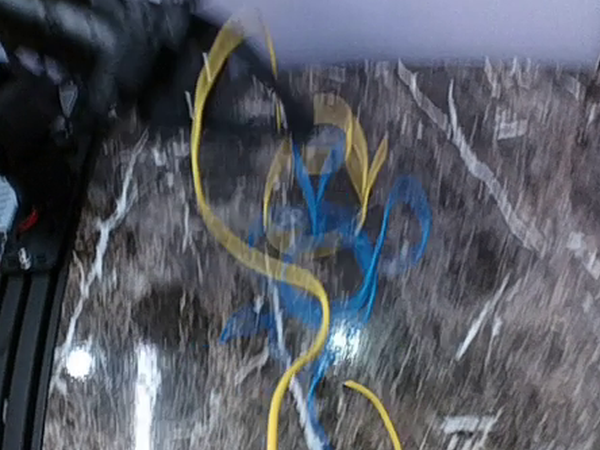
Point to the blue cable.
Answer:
[325,211]

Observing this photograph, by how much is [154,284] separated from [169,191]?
0.338 feet

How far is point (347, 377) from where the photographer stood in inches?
12.53

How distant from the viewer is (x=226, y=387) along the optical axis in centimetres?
31.6

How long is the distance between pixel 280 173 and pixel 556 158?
0.961 feet

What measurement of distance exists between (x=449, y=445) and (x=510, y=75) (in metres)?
0.454

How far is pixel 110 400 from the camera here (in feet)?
1.015

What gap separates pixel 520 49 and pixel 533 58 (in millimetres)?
29

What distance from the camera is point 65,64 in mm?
212

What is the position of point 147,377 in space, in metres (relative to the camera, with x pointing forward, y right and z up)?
(0.321, -0.114, -0.114)

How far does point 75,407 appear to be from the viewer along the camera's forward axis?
0.306 m

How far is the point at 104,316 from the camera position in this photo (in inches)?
13.89

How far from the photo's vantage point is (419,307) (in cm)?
34.9

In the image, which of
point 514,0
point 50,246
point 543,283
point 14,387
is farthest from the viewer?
point 514,0

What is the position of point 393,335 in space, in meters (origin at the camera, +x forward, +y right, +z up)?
(0.336, 0.071, -0.082)

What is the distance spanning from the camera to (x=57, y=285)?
1.222 ft

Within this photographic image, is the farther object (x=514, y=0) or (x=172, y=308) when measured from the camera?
(x=514, y=0)

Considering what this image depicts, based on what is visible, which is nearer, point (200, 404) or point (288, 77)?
point (200, 404)
